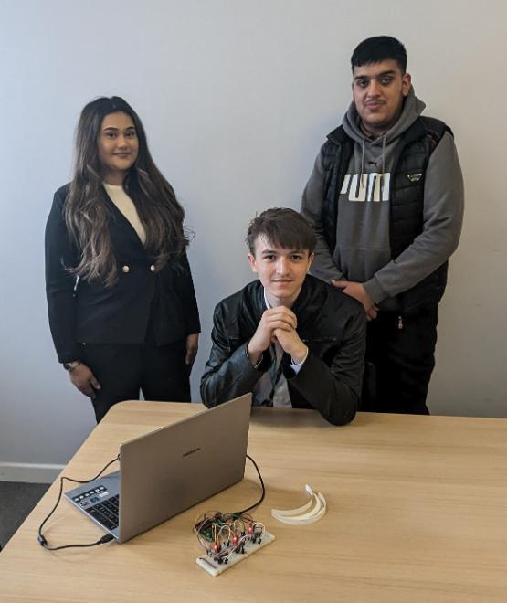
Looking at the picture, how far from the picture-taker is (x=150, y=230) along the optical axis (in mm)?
2025

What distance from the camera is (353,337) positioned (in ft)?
5.47

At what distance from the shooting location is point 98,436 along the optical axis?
4.81 ft

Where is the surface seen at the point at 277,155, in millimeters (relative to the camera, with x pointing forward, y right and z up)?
(2254, 92, 567)

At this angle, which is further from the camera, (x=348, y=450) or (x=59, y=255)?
(x=59, y=255)

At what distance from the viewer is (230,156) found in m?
2.27

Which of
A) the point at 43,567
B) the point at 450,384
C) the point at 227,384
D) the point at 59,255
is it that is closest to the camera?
the point at 43,567

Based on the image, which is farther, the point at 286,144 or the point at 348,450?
the point at 286,144

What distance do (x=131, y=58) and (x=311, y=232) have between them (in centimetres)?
109

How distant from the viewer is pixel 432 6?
6.72ft

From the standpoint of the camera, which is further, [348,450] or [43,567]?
[348,450]

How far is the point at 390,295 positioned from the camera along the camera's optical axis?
1.97m

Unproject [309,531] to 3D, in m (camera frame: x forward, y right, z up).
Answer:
(1.10, 0.11, -0.43)

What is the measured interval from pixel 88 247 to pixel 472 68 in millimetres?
1504

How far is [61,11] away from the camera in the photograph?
7.16 ft

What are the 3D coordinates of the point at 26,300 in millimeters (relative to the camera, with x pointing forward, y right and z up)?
(2496, -977, 6)

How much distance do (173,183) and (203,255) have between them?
313 millimetres

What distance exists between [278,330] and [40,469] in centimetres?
175

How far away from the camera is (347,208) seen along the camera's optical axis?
2.01m

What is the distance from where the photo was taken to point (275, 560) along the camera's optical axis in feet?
3.35

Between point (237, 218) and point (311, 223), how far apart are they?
0.36 m

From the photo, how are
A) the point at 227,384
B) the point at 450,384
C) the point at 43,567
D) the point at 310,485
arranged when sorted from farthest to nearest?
the point at 450,384 → the point at 227,384 → the point at 310,485 → the point at 43,567

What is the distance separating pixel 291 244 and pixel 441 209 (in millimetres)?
618
